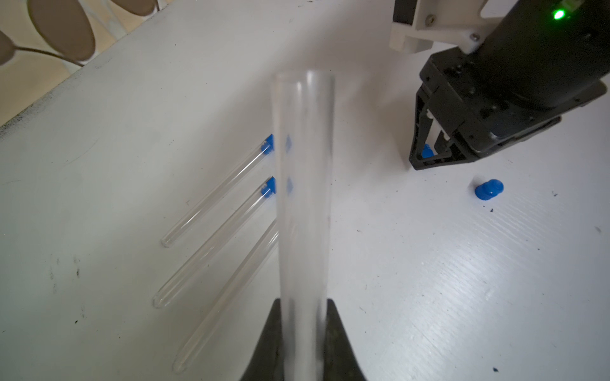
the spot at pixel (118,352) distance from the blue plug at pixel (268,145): 23.6 cm
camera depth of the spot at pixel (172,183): 25.1 cm
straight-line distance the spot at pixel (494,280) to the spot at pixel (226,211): 26.6 cm
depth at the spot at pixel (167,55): 33.1 cm
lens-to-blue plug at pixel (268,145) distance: 25.3 cm
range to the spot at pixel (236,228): 22.6 cm
